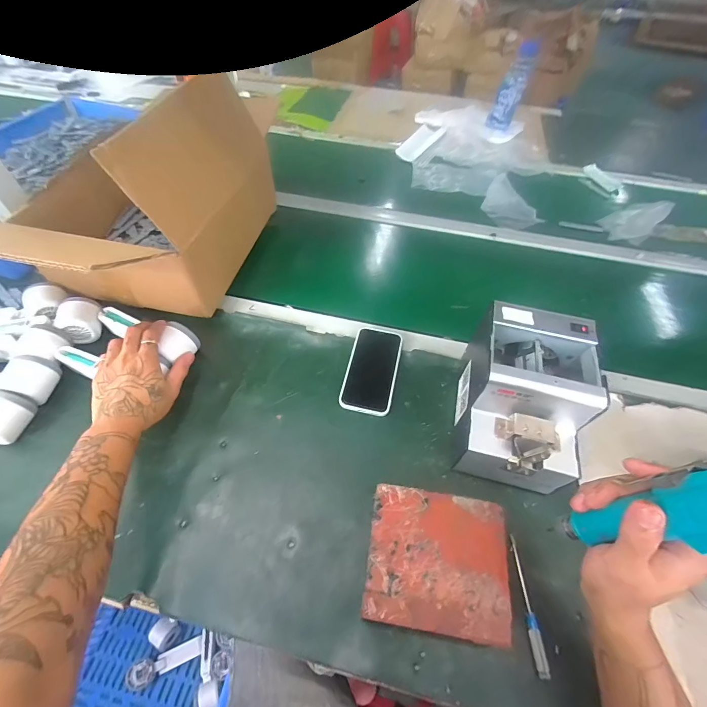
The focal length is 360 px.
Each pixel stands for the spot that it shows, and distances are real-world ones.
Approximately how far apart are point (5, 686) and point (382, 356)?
469 millimetres

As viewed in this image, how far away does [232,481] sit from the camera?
1.498ft

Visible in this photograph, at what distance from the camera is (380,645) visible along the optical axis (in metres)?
0.36

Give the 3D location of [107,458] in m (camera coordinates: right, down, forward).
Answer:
(-0.255, 0.109, 0.370)

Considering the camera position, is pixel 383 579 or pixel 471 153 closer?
pixel 383 579

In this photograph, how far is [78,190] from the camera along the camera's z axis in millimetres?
612

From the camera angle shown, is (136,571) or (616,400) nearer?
(136,571)

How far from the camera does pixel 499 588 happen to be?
0.37 m

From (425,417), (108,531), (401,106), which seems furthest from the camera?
(401,106)

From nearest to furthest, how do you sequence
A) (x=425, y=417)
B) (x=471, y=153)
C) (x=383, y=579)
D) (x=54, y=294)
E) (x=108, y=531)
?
(x=108, y=531) → (x=383, y=579) → (x=425, y=417) → (x=54, y=294) → (x=471, y=153)

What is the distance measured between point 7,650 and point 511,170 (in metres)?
1.16

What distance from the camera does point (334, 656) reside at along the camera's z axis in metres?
0.35

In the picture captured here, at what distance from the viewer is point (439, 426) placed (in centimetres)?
50.5

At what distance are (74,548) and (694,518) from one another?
458 millimetres

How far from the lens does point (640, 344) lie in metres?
1.15

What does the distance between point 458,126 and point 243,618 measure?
128.1cm

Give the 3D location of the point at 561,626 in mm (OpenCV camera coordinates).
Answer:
(222, 291, 380)

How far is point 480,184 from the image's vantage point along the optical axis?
2.966 ft

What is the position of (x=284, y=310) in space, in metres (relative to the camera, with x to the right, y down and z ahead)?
(-0.124, -0.077, 0.637)

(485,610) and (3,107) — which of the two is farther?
(3,107)

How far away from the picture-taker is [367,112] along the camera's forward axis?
42.43 inches

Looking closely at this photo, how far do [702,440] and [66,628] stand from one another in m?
0.74

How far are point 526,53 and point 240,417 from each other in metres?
1.13
